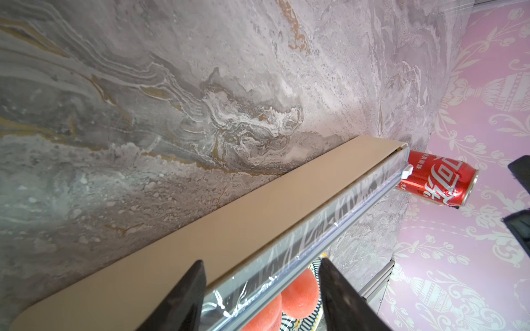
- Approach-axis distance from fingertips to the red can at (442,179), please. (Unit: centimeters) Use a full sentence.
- To be level with the red can at (442,179), the gripper must still advance 16.4 cm.
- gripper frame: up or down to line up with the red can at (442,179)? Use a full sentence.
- To aim directly at the red can at (442,179), the end effector must shift, in its own frame, down.
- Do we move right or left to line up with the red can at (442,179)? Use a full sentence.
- To bring the tool in line with the red can at (442,179), nudge it right.
